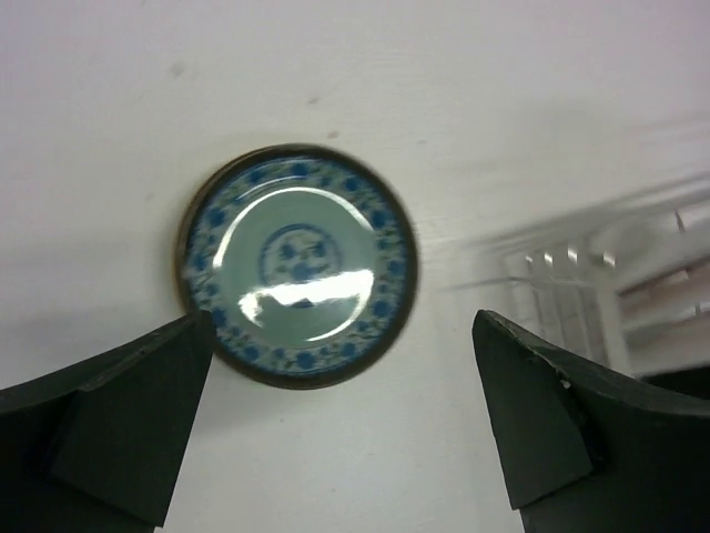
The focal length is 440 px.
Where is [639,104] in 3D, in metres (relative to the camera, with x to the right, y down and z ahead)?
(0.265, -0.158, 0.403)

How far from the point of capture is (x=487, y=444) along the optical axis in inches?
13.55

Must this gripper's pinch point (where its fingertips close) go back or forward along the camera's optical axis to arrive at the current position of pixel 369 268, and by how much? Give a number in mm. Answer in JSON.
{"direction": "forward", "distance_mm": 145}

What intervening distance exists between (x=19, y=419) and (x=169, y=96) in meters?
0.256

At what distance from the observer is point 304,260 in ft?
0.933

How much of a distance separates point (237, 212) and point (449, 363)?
0.631 feet

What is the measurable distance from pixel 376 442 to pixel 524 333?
226 mm

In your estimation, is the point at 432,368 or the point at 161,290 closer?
the point at 161,290

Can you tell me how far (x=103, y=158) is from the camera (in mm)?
260

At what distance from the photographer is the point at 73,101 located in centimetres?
25.6

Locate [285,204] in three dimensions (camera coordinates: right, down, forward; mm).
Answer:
(-46, -43, 278)

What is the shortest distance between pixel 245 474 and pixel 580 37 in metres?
0.449

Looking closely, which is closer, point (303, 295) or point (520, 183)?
point (303, 295)

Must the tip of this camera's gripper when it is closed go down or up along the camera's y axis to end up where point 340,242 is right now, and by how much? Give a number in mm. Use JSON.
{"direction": "up", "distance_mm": 36}

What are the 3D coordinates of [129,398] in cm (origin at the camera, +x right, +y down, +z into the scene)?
(-5.1, 2.8, 9.6)

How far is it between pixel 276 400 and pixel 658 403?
0.836 ft

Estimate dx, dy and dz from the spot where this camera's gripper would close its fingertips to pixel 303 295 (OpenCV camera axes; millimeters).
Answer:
(-30, -1, 136)

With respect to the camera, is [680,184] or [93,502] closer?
[93,502]

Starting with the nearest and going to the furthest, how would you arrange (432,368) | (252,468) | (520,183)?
(252,468) < (432,368) < (520,183)

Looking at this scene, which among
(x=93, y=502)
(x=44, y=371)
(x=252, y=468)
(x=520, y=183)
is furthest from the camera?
(x=520, y=183)

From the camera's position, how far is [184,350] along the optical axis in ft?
0.416

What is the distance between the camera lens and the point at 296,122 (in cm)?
29.8

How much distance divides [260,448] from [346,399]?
0.217 ft

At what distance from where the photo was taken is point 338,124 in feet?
1.011

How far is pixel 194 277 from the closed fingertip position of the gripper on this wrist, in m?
0.139

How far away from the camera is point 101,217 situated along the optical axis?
0.851ft

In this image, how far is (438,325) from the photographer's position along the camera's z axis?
1.088 feet
